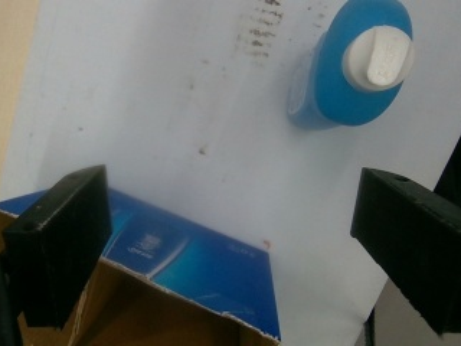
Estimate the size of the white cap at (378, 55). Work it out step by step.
Actual span ≈ 3.3 cm
Edges: (378, 26), (378, 90)
Span in pixels = 90 − 26 = 64 px
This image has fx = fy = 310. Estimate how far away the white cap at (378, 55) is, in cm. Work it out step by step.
Distance from the camera = focal length × actual span / span in pixels = 310 × 3.3 / 64 = 16.0 cm
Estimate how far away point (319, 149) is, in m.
0.35
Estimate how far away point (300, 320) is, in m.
0.39
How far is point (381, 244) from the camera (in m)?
0.09
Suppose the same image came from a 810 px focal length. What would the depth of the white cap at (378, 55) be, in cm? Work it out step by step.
Distance from the camera = focal length × actual span / span in pixels = 810 × 3.3 / 64 = 41.8 cm
